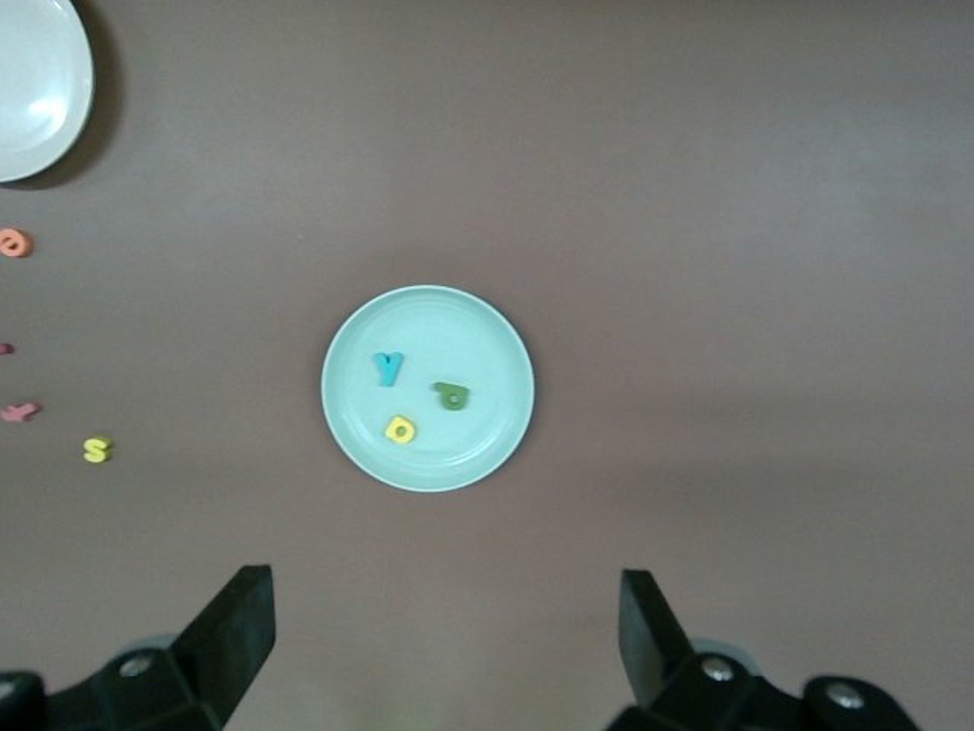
> Does a 10 inches opening suffice to grasp the blue plate seen at (428, 379) across its width?
Yes.
